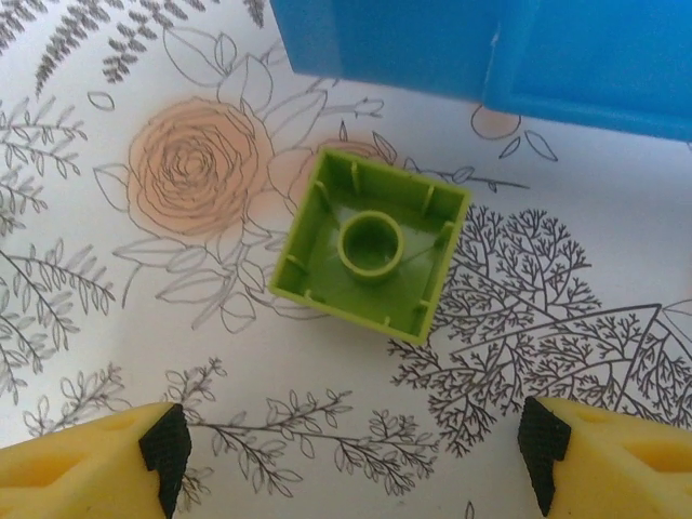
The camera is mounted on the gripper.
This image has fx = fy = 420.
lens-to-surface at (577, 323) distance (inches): 3.9
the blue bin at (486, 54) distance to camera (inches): 2.7
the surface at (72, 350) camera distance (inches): 4.2
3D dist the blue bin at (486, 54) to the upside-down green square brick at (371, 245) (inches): 1.8
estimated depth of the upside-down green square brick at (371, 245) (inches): 3.9
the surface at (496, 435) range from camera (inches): 3.8
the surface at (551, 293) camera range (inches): 3.9
